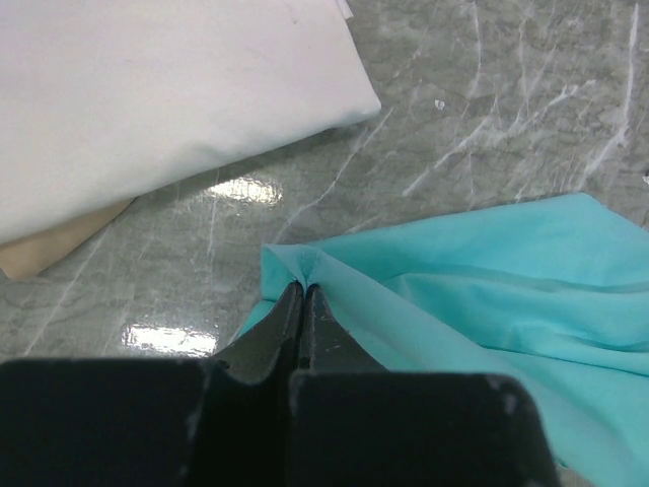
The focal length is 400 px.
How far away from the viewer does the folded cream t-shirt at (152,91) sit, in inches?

7.4 inches

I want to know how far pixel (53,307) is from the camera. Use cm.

23.5 centimetres

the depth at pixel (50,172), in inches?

7.3 inches

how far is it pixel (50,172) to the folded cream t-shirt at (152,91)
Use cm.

6.1 centimetres

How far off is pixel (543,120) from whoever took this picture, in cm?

28.0 centimetres

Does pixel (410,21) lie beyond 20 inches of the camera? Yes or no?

no

